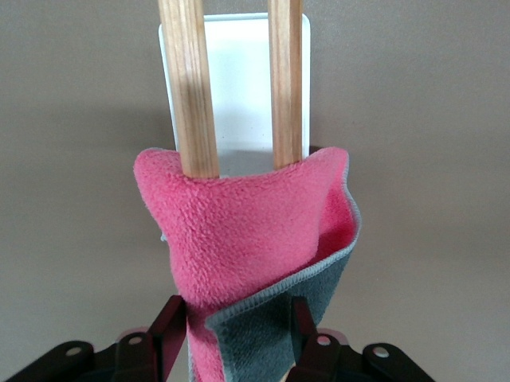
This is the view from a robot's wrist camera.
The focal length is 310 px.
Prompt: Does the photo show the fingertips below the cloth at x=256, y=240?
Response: Yes.

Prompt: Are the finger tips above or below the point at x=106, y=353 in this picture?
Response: The finger tips appear above the point at x=106, y=353 in the picture.

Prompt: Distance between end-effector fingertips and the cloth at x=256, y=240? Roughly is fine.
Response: About 5 cm from the cloth at x=256, y=240.

